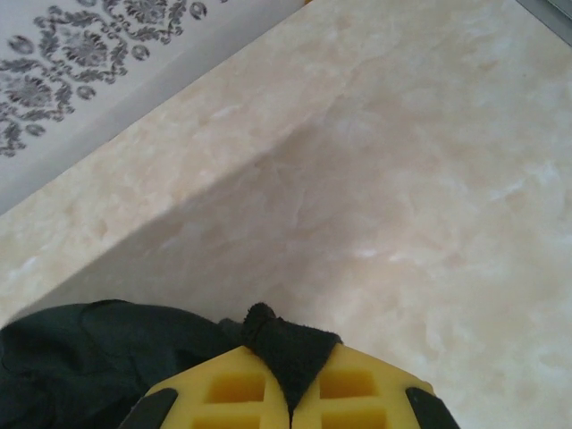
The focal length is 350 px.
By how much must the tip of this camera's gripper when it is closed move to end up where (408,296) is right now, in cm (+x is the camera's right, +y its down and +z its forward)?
(7.5, 1.3, 12.2)

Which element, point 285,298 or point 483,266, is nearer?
point 483,266

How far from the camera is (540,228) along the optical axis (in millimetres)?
203

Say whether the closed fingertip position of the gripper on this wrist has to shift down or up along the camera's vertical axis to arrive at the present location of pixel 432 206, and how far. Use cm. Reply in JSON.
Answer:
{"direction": "up", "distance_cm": 4.3}

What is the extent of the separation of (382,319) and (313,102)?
16.8 cm

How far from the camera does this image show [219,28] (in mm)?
304

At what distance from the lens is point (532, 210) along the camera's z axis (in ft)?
0.68

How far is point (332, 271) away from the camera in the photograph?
0.23 m

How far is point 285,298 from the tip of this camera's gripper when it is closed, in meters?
0.15

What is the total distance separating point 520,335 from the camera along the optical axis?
192 millimetres

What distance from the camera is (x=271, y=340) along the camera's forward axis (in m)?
0.08

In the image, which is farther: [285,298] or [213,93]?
[213,93]

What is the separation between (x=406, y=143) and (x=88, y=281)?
27.8cm

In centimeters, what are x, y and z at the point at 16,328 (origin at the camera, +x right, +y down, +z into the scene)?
(-22.4, 9.1, 28.9)

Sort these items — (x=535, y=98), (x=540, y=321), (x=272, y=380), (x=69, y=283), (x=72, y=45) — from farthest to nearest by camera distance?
(x=69, y=283)
(x=72, y=45)
(x=535, y=98)
(x=540, y=321)
(x=272, y=380)

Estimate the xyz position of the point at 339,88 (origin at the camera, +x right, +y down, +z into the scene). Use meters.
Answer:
(0.041, -0.101, 0.271)

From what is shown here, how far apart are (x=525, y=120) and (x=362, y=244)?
130mm

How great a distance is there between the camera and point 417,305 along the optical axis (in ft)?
0.70

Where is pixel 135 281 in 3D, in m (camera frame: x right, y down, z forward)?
(-0.121, 0.050, 0.282)

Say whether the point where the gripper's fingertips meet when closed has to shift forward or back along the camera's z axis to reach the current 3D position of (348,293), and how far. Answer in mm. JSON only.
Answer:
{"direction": "forward", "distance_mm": 134}

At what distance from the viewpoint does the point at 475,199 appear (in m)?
0.22

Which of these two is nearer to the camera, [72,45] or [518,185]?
[518,185]

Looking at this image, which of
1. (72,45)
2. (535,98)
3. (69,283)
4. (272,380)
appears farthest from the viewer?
(69,283)

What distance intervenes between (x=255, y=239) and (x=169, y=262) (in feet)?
0.24

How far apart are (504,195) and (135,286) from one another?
272 millimetres

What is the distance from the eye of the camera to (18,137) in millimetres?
307
